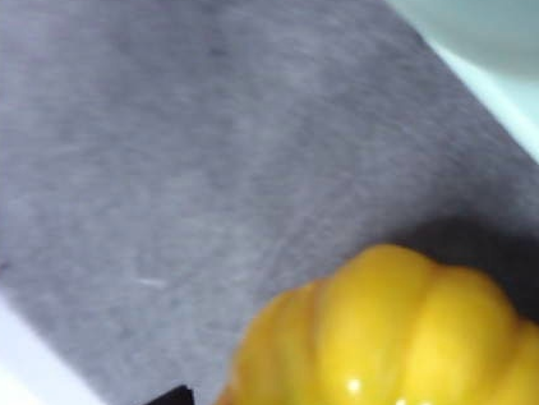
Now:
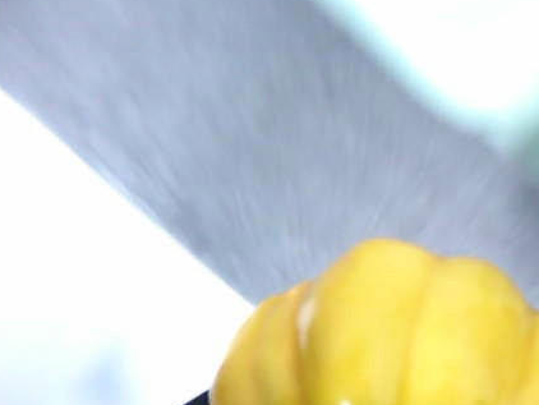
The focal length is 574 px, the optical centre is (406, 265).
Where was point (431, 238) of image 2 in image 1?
hidden
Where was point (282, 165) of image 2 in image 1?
[147, 151]
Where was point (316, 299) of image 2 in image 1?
moved
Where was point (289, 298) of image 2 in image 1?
moved
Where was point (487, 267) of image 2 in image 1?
moved
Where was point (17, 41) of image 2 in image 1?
out of view
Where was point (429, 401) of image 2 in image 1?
moved
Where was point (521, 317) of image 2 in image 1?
moved
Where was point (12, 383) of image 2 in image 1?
out of view
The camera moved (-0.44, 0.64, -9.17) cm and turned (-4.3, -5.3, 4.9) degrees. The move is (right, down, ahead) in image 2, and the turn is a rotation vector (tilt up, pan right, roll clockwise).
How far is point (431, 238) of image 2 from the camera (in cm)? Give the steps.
In image 1: hidden, so can't triangulate
Estimated depth ~ 24.3 cm
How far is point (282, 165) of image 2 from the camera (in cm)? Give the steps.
In image 1: (147, 151)
Lens distortion: small
Corrected for the turn = (147, 151) rotated by (4.3, 5.3, -4.9) degrees = (195, 131)
Parallax in x = 195 - 282 = -87 px
Pixels from centre = 195 - 406 = -211 px
Depth = (focal length * move right - pixels from centre * move ahead) / parallax = (574 * (-0.44) - (-211) * (-9.17)) / (-87) = (-252.56 - 1934.87) / (-87) = -2187.43 / (-87) = 25.1 cm
